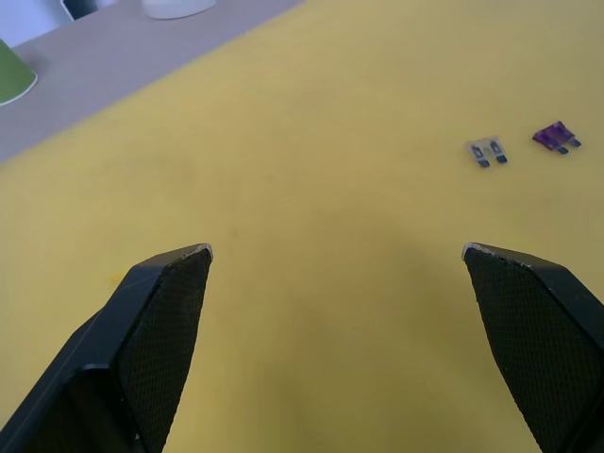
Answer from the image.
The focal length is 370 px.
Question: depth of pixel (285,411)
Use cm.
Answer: 9.0 centimetres

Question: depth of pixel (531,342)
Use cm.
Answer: 7.3 centimetres

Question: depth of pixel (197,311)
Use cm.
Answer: 9.1 centimetres

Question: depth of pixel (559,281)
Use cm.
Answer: 7.0 centimetres

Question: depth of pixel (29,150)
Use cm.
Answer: 26.9 centimetres

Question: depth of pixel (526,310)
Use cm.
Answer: 7.4 centimetres

